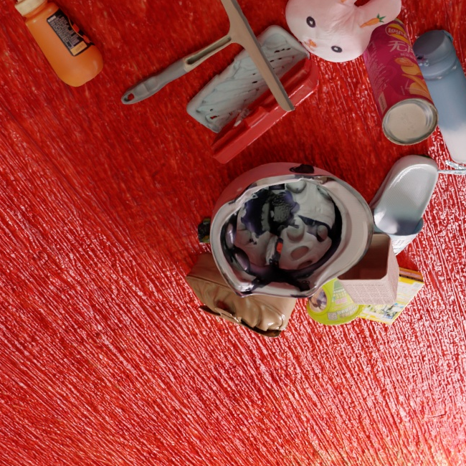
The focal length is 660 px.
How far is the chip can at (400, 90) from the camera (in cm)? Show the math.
Opposite edges: (375, 29), (419, 143)
Actual span parallel to the image plane ~ 16.1 cm
Span in the image = sqrt((419 - 375)**2 + (143 - 29)**2) = 122 px
Distance from the camera = focal length * actual span / span in the image = 660 * 16.1 / 122 = 87.1 cm
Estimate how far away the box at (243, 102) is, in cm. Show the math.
Opposite edges: (209, 130), (304, 47)
Actual span parallel to the image plane ~ 18.1 cm
Span in the image = sqrt((304 - 209)**2 + (130 - 47)**2) = 126 px
Distance from the camera = focal length * actual span / span in the image = 660 * 18.1 / 126 = 94.8 cm
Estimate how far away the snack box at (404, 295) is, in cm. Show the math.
Opposite edges: (418, 272), (372, 320)
Actual span parallel to the image plane ~ 13.4 cm
Span in the image = sqrt((418 - 372)**2 + (320 - 272)**2) = 66 px
Distance from the camera = focal length * actual span / span in the image = 660 * 13.4 / 66 = 134.0 cm
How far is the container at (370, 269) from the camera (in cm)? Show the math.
Opposite edges: (374, 233), (373, 304)
Actual span parallel to the image plane ~ 12.4 cm
Span in the image = sqrt((374 - 373)**2 + (304 - 233)**2) = 71 px
Distance from the camera = focal length * actual span / span in the image = 660 * 12.4 / 71 = 115.3 cm
